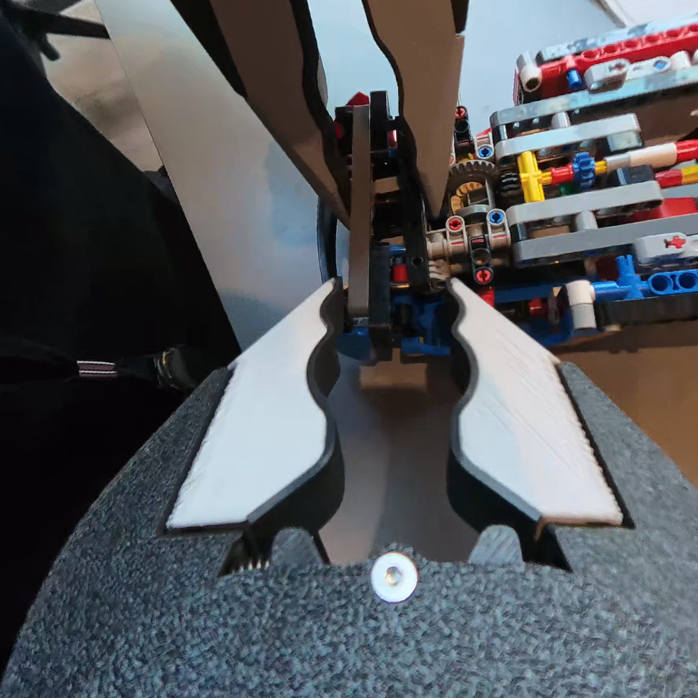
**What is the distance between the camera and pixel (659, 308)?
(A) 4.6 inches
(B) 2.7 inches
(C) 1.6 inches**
(A) 4.6 inches

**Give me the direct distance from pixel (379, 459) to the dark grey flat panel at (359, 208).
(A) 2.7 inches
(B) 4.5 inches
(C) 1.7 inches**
(B) 4.5 inches

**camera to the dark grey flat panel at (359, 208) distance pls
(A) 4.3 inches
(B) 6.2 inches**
(B) 6.2 inches

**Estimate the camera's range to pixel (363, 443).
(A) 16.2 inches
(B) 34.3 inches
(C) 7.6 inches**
(C) 7.6 inches

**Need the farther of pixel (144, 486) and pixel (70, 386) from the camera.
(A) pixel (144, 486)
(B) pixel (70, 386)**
(B) pixel (70, 386)

